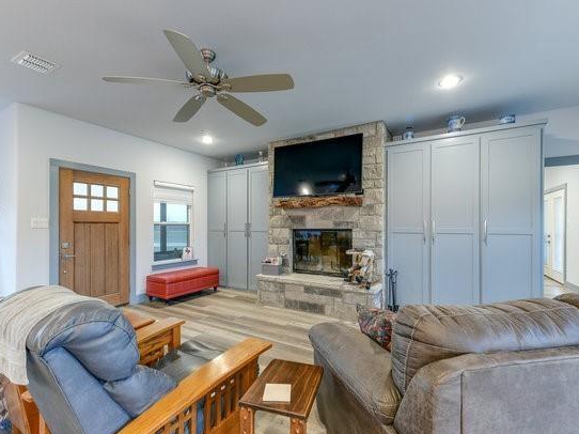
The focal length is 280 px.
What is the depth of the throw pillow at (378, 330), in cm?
146.7
